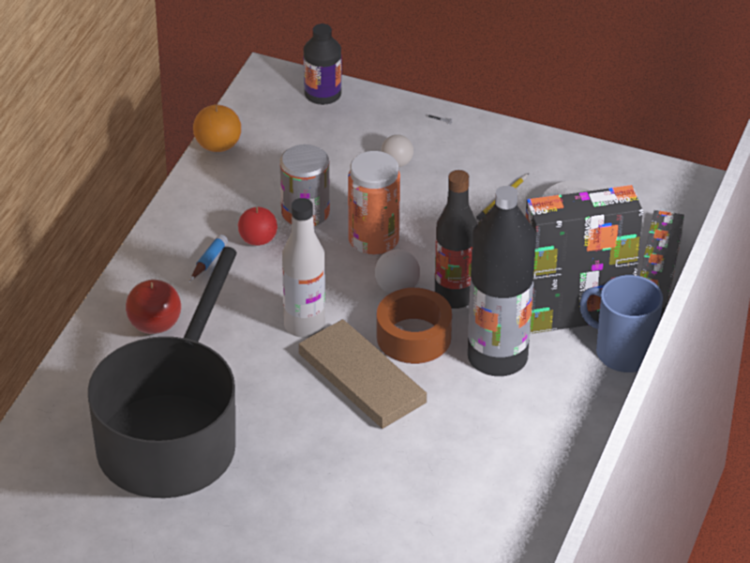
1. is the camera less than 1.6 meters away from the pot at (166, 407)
no
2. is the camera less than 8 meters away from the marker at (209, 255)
yes
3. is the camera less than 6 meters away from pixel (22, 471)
yes
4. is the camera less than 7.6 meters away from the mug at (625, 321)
yes
